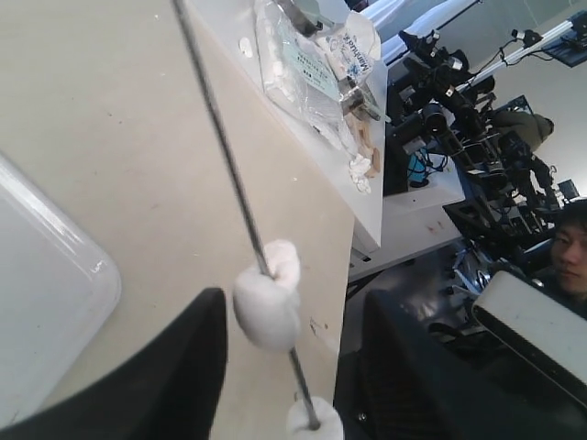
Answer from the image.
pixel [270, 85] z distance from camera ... 76.4 centimeters
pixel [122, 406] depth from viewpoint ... 6.6 centimeters
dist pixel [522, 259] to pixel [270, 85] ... 116.2 centimeters
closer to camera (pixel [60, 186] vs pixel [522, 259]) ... Pixel [60, 186]
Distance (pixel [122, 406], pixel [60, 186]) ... 33.2 centimeters
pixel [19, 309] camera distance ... 28.4 centimeters
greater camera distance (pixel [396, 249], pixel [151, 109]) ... Pixel [396, 249]
